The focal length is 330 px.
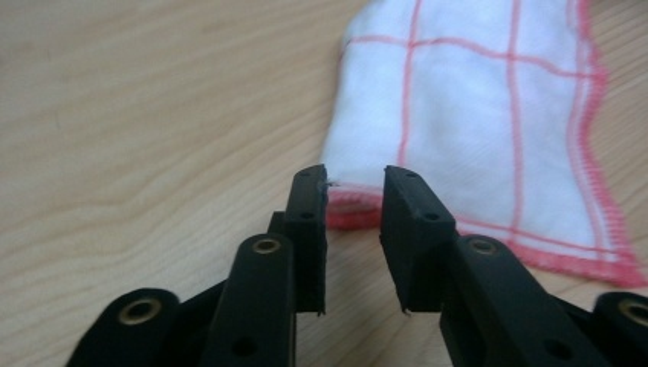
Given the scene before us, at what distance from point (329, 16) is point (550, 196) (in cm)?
16.6

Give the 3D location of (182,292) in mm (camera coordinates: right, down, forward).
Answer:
(-56, 43, 131)

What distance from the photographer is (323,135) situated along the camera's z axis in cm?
16.5

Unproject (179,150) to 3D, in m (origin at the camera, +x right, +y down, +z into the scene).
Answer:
(-0.073, -0.017, 0.168)

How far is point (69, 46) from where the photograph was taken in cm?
22.3

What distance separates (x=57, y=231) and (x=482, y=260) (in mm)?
175

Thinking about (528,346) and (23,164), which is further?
(23,164)

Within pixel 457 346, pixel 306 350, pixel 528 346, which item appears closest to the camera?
pixel 528 346

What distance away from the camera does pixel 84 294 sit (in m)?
0.134

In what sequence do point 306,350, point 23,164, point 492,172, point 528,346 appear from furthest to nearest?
point 23,164 > point 492,172 > point 306,350 > point 528,346

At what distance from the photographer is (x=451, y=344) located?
7.0cm

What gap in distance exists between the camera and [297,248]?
0.248 ft

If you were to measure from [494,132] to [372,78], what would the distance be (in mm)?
60

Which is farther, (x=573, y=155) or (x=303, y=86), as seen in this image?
(x=303, y=86)

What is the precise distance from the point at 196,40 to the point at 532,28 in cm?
19.3

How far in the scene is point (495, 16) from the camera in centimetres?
16.4

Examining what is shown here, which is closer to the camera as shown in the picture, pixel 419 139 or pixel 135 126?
pixel 419 139

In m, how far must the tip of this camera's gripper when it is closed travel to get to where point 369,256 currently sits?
0.035

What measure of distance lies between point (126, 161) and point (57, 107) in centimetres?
6.9

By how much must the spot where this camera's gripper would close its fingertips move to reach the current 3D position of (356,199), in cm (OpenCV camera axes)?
(0.2, 0.4, 1.3)

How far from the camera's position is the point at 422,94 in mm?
154

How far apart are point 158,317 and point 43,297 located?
12.0 cm

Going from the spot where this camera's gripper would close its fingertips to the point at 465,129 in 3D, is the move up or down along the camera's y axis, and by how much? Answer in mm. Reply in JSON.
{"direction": "up", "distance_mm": 26}

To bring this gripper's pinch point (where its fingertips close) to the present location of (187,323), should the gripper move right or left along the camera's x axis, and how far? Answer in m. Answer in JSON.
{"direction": "left", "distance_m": 0.035}

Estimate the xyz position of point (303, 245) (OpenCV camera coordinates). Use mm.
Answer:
(-5, 14, 75)

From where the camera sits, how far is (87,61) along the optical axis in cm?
21.2

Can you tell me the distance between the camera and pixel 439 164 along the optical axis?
13.6 centimetres
